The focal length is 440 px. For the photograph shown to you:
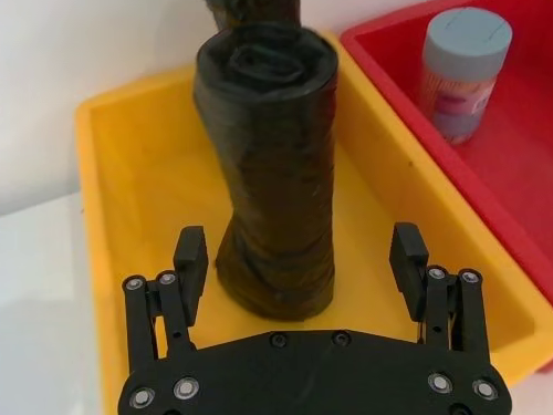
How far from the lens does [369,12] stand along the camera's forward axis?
1.008 ft

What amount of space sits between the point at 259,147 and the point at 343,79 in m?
0.160

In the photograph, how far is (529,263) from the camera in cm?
18.8

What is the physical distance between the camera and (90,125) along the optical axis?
0.262m

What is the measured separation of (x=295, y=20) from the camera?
22.0 cm

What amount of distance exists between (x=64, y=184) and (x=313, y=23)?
0.713 feet

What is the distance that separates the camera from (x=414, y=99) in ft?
1.103

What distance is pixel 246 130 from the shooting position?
0.137 meters

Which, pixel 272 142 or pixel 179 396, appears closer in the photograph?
pixel 179 396

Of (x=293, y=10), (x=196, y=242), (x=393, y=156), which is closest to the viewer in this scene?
(x=196, y=242)

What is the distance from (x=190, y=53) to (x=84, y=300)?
17.1 cm

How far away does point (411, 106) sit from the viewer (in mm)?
252

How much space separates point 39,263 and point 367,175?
9.07 inches

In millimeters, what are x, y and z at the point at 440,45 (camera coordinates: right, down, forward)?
(100, -99, 260)

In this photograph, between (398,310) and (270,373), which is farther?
(398,310)

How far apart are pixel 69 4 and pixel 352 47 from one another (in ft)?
0.568

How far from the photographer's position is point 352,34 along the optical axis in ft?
0.974

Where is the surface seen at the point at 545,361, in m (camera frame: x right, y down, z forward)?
(0.105, 0.060, 0.167)

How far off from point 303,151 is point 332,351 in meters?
0.066

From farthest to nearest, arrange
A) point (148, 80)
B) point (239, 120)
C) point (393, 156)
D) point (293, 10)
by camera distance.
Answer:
1. point (148, 80)
2. point (393, 156)
3. point (293, 10)
4. point (239, 120)

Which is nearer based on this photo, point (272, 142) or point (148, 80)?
point (272, 142)

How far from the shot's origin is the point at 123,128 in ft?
0.960

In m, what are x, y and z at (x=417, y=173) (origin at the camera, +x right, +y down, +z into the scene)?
(0.074, -0.018, 0.227)
